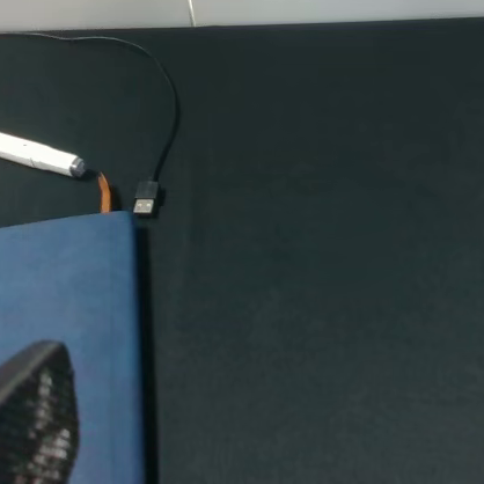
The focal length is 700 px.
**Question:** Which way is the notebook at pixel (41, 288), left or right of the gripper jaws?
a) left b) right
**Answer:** a)

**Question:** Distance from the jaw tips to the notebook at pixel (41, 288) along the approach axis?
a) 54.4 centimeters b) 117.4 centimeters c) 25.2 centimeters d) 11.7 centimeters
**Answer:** c)

